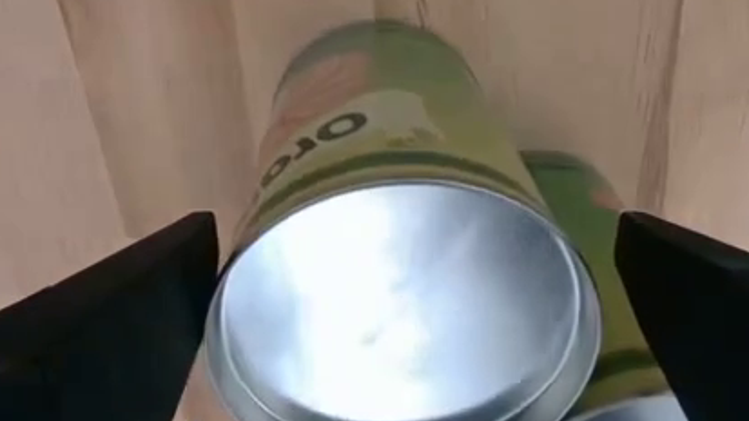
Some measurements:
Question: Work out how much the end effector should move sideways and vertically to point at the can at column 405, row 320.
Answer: Left 0.005 metres and down 0.011 metres

